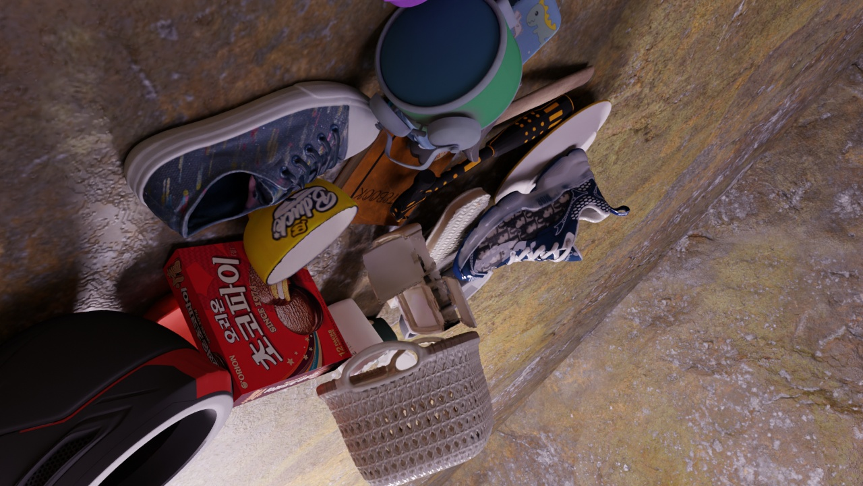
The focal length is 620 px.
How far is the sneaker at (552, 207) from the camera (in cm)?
89.0
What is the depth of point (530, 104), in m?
0.731
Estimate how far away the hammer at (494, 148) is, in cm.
79.0
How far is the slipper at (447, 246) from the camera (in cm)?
88.9
